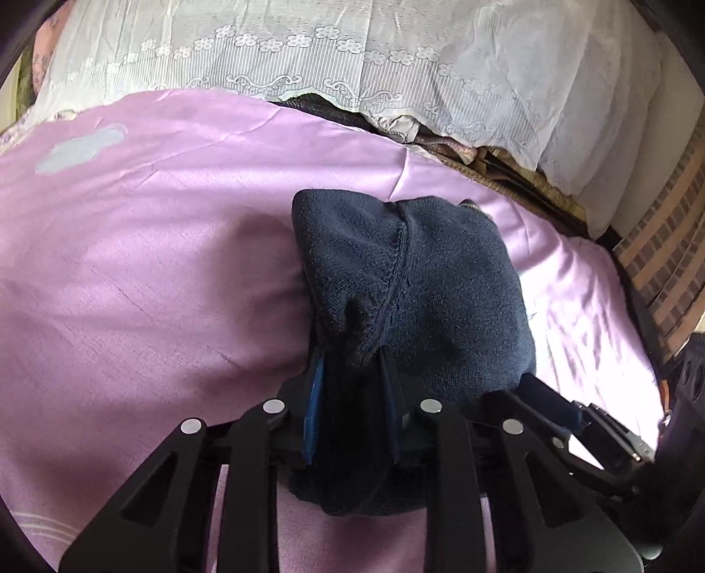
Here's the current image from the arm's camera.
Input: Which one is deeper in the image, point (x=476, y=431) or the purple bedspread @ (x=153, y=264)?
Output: the purple bedspread @ (x=153, y=264)
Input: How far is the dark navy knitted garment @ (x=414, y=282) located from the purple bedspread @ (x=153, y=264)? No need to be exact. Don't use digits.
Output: one hundred fifty-eight millimetres
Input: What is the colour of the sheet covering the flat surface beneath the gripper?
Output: Pinkish purple
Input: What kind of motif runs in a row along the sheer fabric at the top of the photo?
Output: Small embroidered flowers
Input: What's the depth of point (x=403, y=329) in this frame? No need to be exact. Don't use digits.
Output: one hundred twenty-seven millimetres
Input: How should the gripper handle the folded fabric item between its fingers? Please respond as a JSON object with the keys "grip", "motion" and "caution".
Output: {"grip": "Close the fingers firmly around a gathered fold of the fabric.", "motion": "Lift slowly and straight upwards.", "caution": "Avoid pinching the sheet underneath."}
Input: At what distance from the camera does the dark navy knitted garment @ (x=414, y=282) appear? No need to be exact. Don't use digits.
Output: one hundred forty-three millimetres
